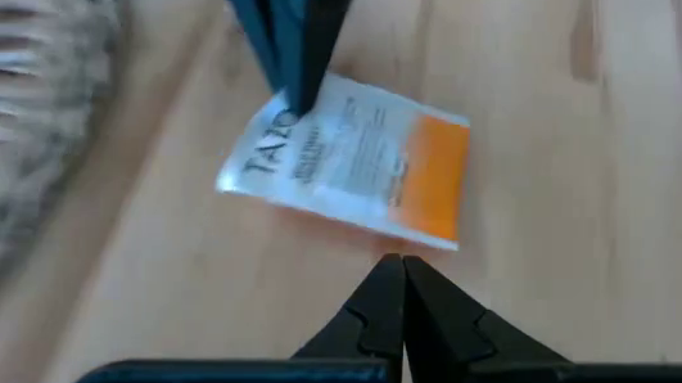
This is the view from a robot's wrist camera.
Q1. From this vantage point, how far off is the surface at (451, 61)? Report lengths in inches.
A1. 7.2 inches.

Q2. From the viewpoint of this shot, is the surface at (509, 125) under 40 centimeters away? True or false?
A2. True.

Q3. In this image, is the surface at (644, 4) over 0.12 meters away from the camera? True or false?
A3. True.

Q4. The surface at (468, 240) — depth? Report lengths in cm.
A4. 14.6 centimeters.

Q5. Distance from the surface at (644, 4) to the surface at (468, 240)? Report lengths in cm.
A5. 16.9 centimeters.

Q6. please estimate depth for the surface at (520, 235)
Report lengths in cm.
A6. 14.8 centimeters.

